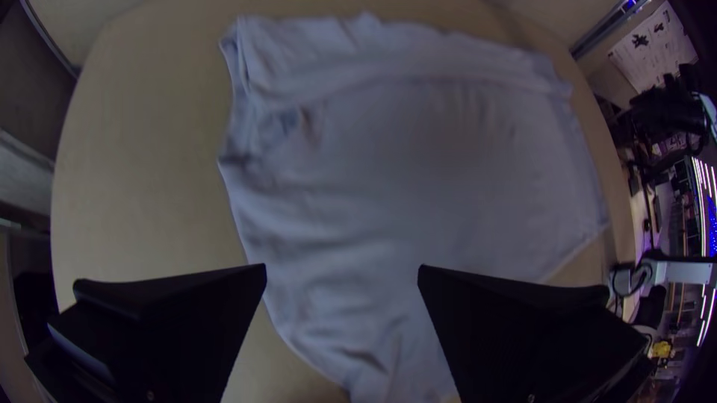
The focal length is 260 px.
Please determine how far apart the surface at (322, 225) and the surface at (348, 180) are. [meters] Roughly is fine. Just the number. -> 0.05
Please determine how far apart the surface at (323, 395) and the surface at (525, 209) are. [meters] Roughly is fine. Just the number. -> 0.31
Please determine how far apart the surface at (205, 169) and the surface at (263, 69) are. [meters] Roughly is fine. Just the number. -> 0.12
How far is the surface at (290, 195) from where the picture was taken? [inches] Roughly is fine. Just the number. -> 9
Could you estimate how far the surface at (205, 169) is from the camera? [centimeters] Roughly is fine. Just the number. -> 21
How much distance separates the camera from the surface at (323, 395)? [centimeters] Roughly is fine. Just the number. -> 19
